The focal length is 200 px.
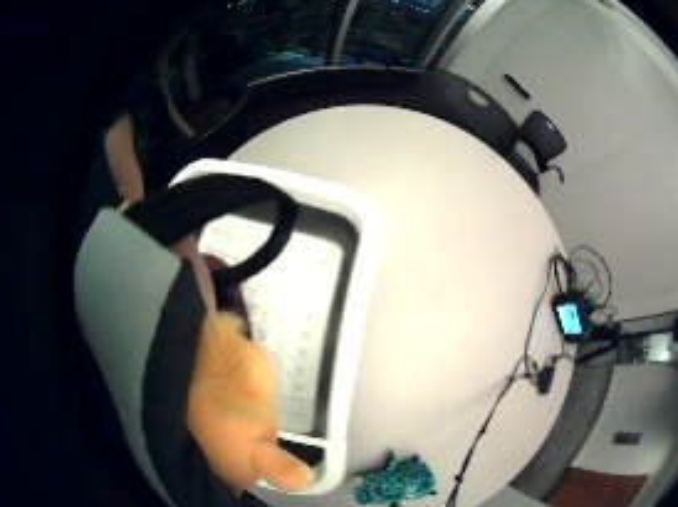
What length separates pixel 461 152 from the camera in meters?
0.429

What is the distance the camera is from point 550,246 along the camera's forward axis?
364 mm

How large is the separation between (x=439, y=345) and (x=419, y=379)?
0.073 metres

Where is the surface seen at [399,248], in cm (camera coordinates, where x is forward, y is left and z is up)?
(34.6, -10.6, 0.9)

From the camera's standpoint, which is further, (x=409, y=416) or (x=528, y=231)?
(x=528, y=231)

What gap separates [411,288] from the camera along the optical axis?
328 millimetres

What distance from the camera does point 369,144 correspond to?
402 mm

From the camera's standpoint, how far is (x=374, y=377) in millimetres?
287

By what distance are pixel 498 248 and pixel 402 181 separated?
0.873ft

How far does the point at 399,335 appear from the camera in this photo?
0.307 metres

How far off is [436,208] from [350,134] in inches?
9.87

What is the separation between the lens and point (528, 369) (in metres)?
0.270

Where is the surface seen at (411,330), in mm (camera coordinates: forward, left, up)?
(310, -118, -131)

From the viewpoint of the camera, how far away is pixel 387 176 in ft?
1.262

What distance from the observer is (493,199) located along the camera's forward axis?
390 mm

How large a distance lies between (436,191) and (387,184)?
0.112 m

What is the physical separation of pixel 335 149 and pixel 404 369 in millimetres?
434

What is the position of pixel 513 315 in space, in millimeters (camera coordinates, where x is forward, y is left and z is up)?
(314, -373, -142)

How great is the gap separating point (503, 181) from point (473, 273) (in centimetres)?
31.9

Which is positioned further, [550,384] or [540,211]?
[540,211]
